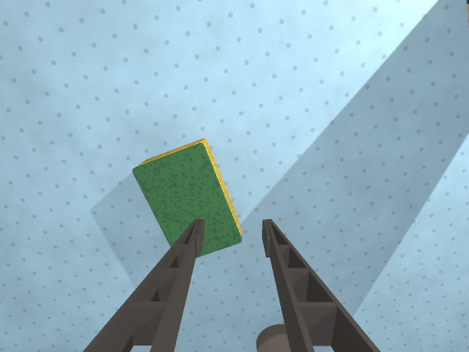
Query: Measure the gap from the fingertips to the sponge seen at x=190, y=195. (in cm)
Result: 9.6 centimeters
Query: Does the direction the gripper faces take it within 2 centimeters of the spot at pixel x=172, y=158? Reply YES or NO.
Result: NO
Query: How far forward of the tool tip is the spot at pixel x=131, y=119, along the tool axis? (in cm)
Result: 12.4 centimeters
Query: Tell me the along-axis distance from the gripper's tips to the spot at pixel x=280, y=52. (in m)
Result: 0.129 meters
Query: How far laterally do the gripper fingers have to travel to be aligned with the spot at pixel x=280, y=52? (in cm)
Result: right: 4.6 centimeters
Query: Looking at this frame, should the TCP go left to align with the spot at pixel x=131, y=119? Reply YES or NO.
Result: YES
